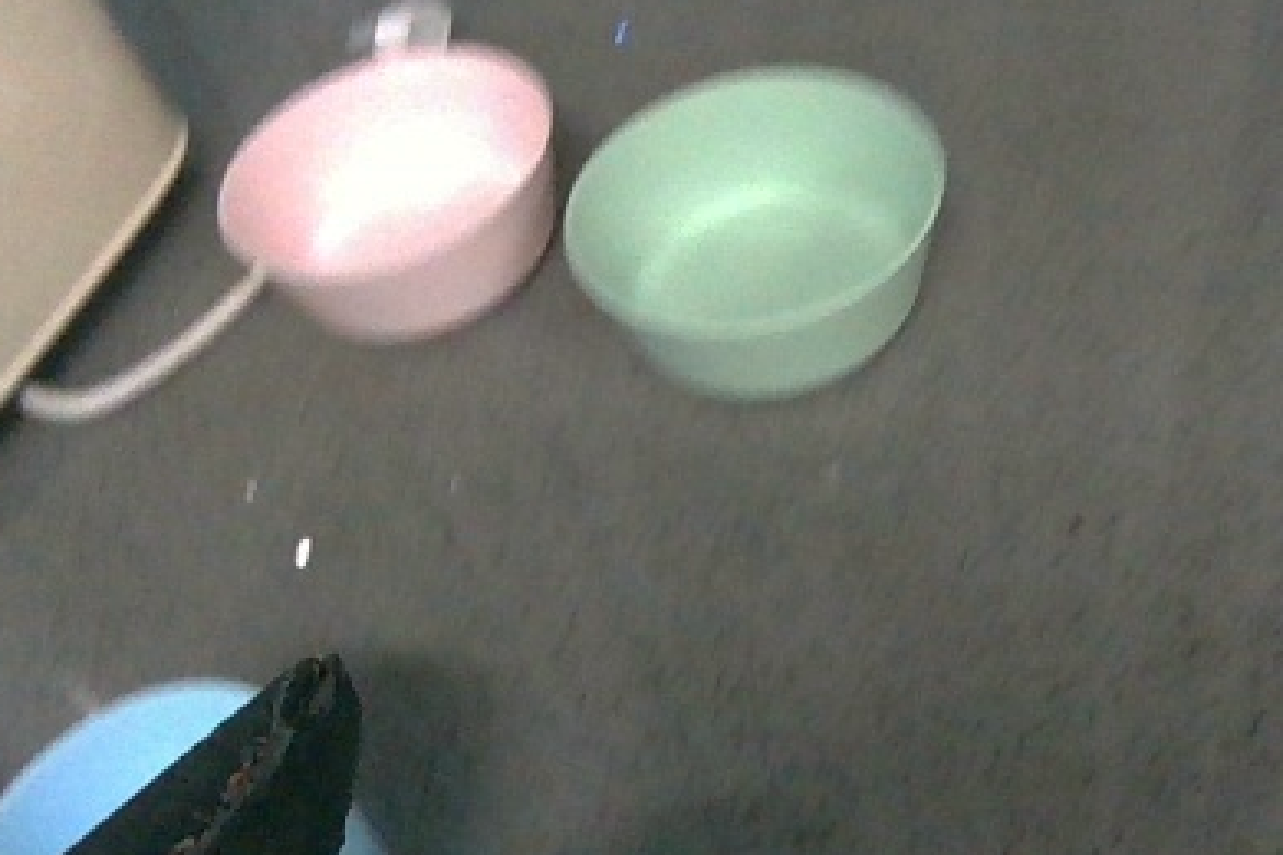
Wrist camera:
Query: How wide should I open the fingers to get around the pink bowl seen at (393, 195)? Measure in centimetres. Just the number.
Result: 11.5
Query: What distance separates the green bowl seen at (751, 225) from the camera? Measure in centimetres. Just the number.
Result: 45.4
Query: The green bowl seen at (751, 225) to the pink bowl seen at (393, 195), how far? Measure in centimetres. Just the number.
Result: 13.9
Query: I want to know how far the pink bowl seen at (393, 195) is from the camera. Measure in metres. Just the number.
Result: 0.490
